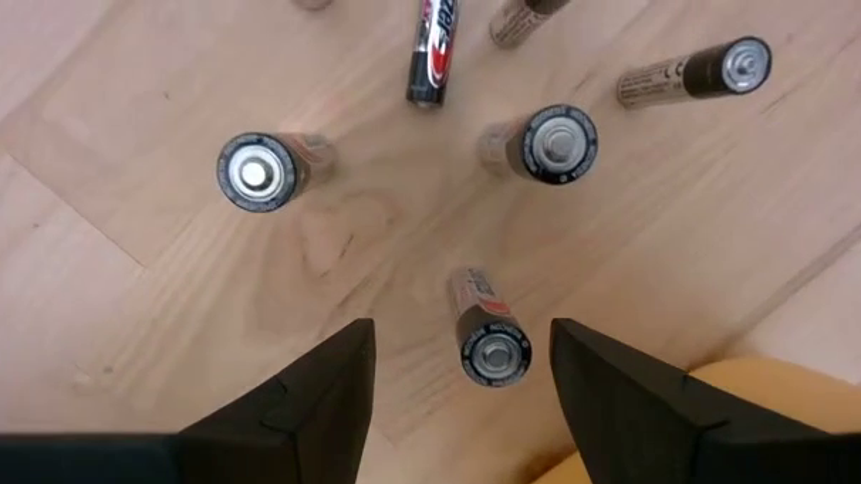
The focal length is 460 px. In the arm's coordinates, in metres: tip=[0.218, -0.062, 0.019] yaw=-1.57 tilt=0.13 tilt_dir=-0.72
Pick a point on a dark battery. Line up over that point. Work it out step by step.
Dark battery: pixel (493, 342)
Spot straight below the gripper: (462, 340)
Error right in the image ≈ 0.003 m
Error up in the image ≈ 0.008 m
Image right, in the arm's axes = (cos(yaw), sin(yaw)) = (cos(-1.57), sin(-1.57)) = (0.001, -1.000)
Image up, in the arm's axes = (-sin(yaw), cos(yaw)) = (1.000, 0.001)
Move = error right × image right + error up × image up = 0.003 × (0.001, -1.000) + 0.008 × (1.000, 0.001) = (0.008, -0.003) m
Target = tip + move = (0.218, -0.062) + (0.008, -0.003) = (0.226, -0.065) m
Length of the move = √(0.008² + (-0.003)²) = 0.009 m
Lined up to begin with (within 0.02 m)? 0.009 < 0.02, so yes
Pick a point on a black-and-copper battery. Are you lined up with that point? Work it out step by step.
Black-and-copper battery: pixel (721, 71)
Spot straight below the gripper: (462, 340)
Error right in the image ≈ 0.045 m
Error up in the image ≈ 0.058 m
Image right, in the arm's axes = (cos(yaw), sin(yaw)) = (cos(-1.57), sin(-1.57)) = (0.001, -1.000)
Image up, in the arm's axes = (-sin(yaw), cos(yaw)) = (1.000, 0.001)
Move = error right × image right + error up × image up = 0.045 × (0.001, -1.000) + 0.058 × (1.000, 0.001) = (0.058, -0.045) m
Target = tip + move = (0.218, -0.062) + (0.058, -0.045) = (0.276, -0.107) m
Length of the move = √(0.058² + (-0.045)²) = 0.073 m
Lined up (within 0.02 m)? 0.073 ≥ 0.02, so no
